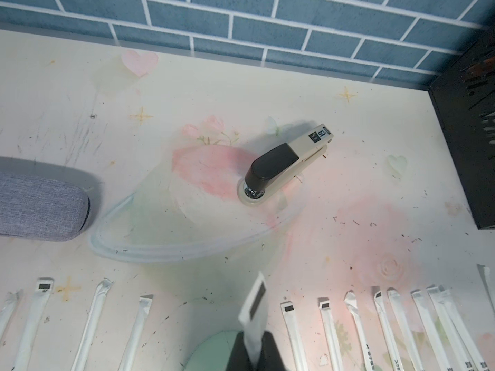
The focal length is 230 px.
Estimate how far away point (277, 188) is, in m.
0.312
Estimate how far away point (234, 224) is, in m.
0.290
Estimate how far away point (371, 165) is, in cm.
35.5
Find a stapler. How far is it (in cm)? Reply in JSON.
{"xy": [277, 167], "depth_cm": 26.1}
